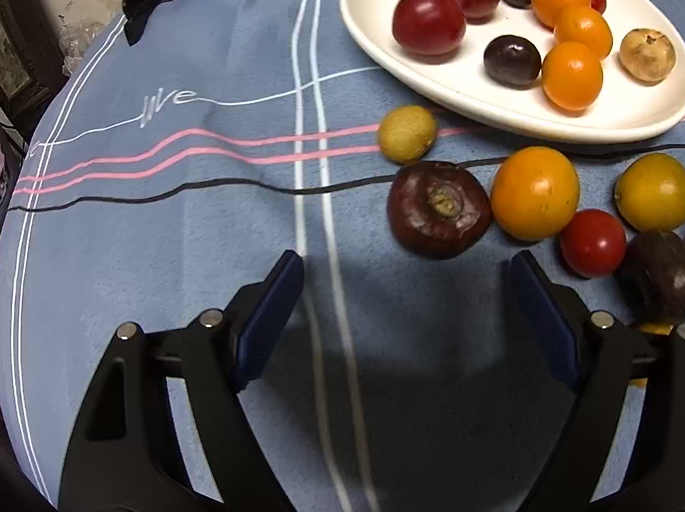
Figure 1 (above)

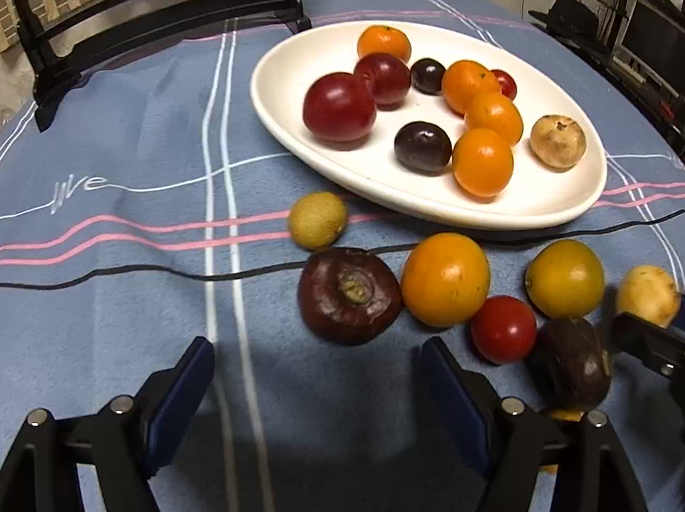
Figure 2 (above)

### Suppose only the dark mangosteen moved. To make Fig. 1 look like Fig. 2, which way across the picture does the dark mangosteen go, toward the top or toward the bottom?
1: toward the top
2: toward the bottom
2

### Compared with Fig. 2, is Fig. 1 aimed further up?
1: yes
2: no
2

